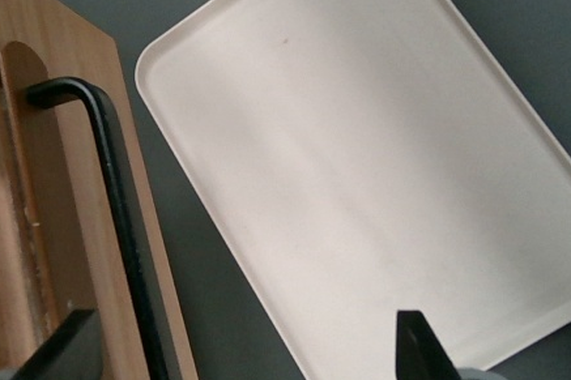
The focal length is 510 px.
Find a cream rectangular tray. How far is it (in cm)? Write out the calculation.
Location: (376, 175)
Endpoints: (242, 269), (509, 78)
Apparent size = √((509 − 242)² + (269 − 78)²) = 328 px
Real size ≈ 27.6 cm
Distance = focal length × real size / apparent size = 510 × 27.6 / 328 = 42.9 cm
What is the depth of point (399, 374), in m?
0.135
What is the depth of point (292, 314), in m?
0.427
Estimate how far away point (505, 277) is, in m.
0.399
